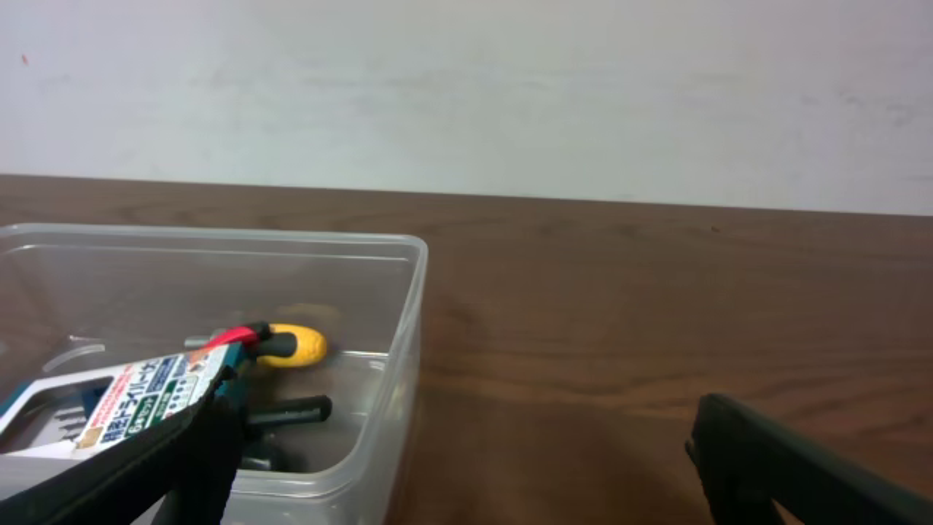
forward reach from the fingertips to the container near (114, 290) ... 23.6 centimeters
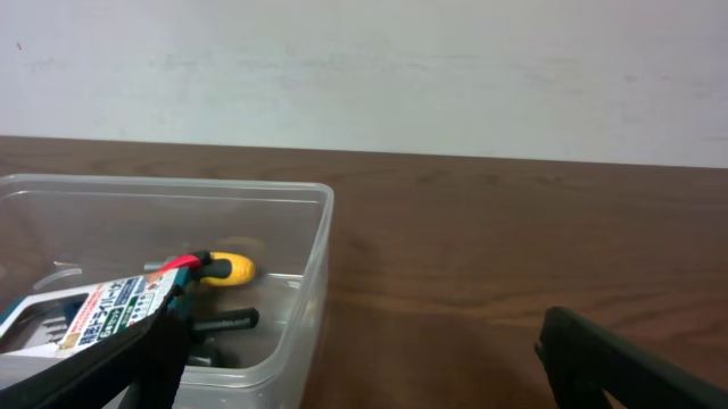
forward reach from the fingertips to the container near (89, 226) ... 23.6 centimeters
